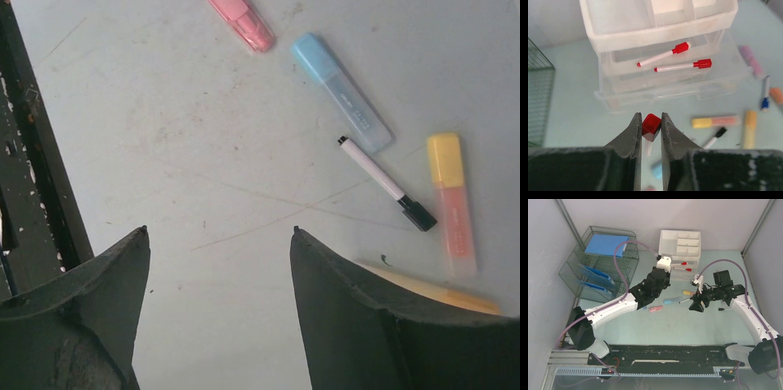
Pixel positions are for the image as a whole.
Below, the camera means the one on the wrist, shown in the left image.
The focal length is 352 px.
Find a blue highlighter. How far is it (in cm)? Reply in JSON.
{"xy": [343, 94], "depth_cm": 29.6}
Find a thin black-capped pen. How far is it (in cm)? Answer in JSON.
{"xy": [387, 183], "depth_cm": 29.4}
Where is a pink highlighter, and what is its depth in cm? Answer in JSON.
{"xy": [246, 20], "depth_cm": 31.5}
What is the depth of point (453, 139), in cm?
27.9
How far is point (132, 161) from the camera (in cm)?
34.0
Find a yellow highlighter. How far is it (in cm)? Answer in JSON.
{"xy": [453, 203], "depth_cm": 27.9}
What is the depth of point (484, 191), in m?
0.288
